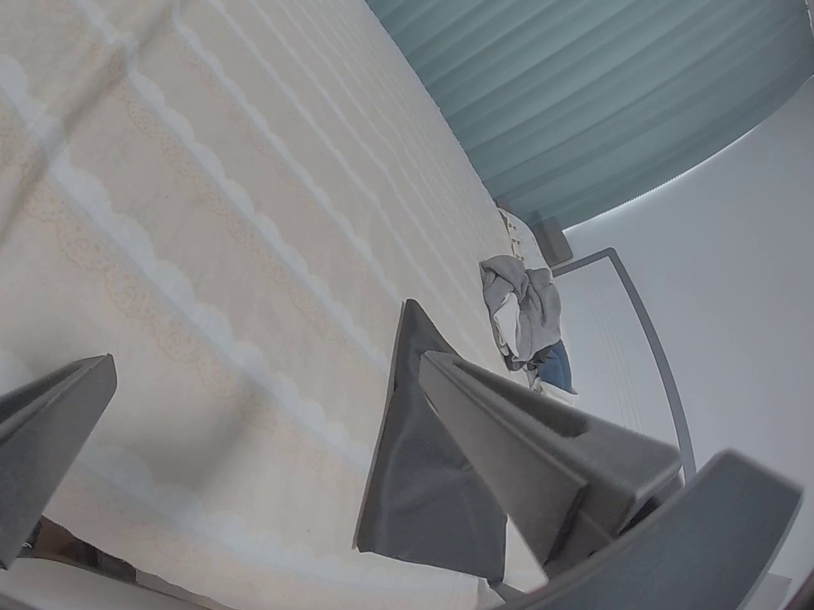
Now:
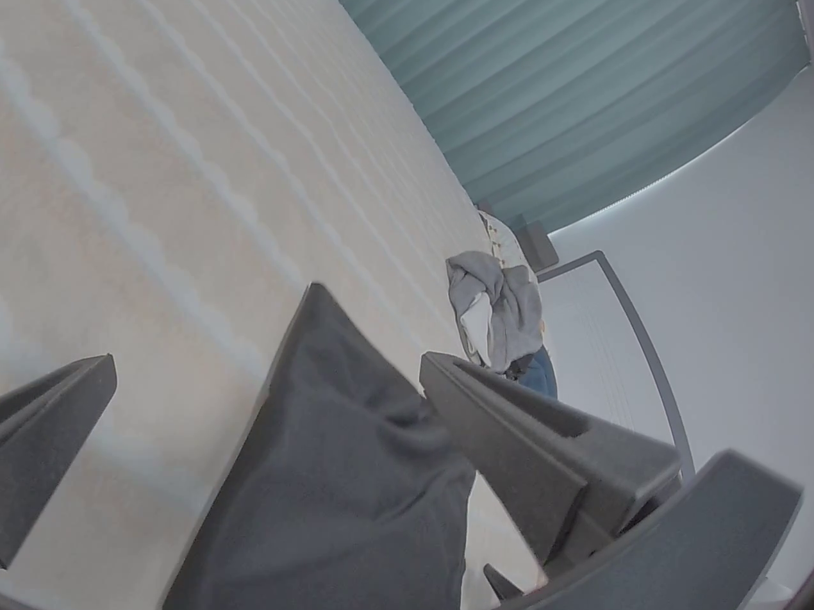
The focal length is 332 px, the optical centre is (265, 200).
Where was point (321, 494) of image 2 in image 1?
[428, 453]
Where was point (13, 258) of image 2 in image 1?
[256, 317]
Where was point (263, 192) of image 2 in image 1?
[369, 230]
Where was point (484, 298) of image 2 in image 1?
[512, 297]
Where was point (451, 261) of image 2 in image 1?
[483, 265]
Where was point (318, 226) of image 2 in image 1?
[402, 251]
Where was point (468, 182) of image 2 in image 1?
[489, 180]
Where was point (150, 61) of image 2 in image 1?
[284, 124]
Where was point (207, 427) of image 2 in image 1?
[365, 412]
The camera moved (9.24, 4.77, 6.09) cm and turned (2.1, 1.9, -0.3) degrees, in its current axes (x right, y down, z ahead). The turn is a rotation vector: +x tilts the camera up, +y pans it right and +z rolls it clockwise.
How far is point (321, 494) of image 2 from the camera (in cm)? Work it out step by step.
In image 1: (428, 453)
Lens distortion: too large to triangulate
Estimated depth ≈ 14.7 cm
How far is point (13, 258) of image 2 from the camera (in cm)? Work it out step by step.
In image 1: (256, 317)
Lens distortion: too large to triangulate
Estimated depth ≈ 11.5 cm
